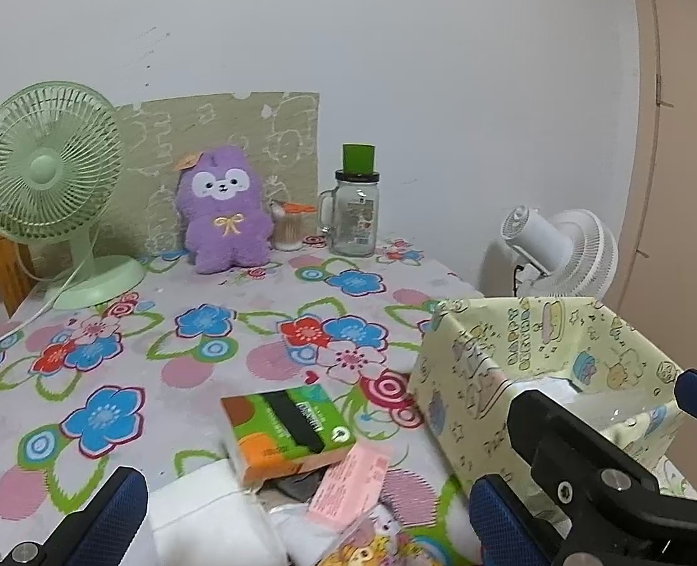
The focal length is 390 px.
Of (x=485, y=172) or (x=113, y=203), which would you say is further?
(x=485, y=172)

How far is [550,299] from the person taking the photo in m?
0.317

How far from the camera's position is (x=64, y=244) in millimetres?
572

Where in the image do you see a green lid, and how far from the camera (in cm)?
(358, 160), 60.2 cm

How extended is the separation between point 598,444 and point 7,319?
854 millimetres

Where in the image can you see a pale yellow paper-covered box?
(466, 386)

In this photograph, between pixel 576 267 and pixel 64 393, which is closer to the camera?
pixel 64 393

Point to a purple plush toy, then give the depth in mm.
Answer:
(226, 210), 563 mm

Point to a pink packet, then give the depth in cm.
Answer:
(349, 487), 22.1 cm

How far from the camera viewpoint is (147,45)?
510 mm

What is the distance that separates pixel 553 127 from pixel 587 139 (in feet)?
0.549

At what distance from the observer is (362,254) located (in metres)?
0.653

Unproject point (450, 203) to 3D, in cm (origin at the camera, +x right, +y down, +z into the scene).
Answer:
(23.1, -18.7, 85.6)

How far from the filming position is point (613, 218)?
110.1 cm

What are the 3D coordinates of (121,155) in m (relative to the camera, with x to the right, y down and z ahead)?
(-0.277, -0.176, 0.417)

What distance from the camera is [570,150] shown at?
927mm

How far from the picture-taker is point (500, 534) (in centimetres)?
7.6

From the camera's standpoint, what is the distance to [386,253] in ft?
2.229

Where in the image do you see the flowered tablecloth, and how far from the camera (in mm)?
(125,374), 331 mm

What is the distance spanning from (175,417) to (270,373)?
9.9 centimetres

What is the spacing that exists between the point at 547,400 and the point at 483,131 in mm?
858

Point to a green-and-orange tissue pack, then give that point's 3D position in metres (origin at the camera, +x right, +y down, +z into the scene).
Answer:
(286,427), at (-0.035, 0.082, 0.209)

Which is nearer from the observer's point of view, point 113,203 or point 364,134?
point 113,203
